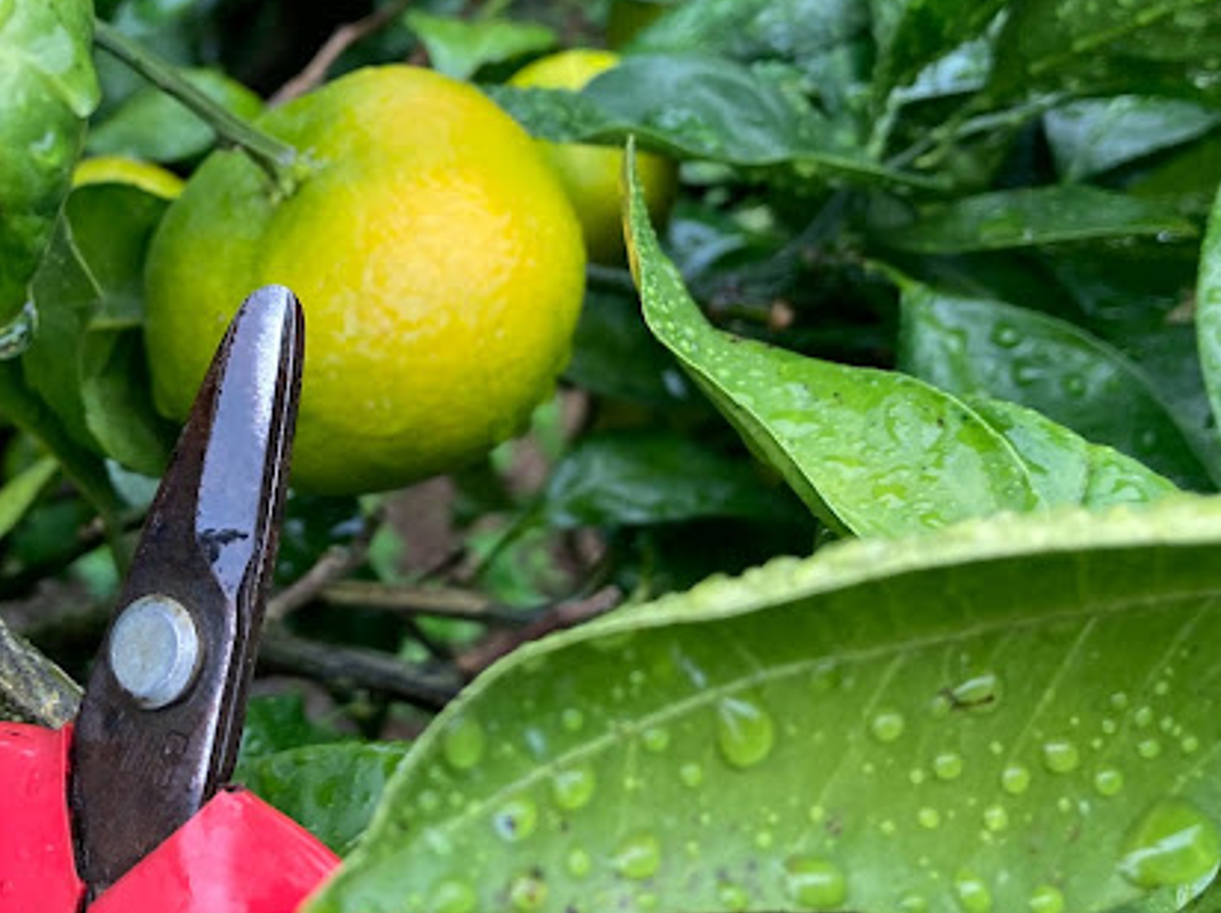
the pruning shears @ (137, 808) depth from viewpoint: 25.9 cm.
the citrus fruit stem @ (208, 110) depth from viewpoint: 32.2 cm.
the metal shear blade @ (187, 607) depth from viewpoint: 26.7 cm.
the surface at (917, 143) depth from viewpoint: 41.2 cm.
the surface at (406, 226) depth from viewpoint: 32.5 cm.
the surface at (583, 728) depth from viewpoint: 19.3 cm.
